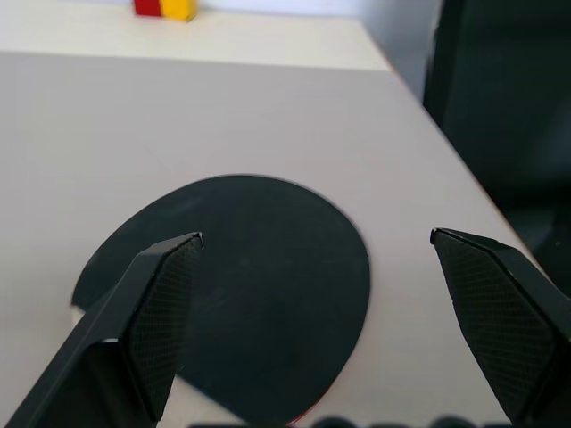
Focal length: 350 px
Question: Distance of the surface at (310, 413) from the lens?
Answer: about 5.9 in

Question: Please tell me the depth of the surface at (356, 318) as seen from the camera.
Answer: about 7.1 in

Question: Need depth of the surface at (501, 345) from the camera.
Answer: about 2.8 in

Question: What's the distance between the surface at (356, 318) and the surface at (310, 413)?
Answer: about 2.0 in

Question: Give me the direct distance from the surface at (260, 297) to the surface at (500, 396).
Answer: about 5.0 in

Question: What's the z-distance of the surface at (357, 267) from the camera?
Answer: about 8.0 in

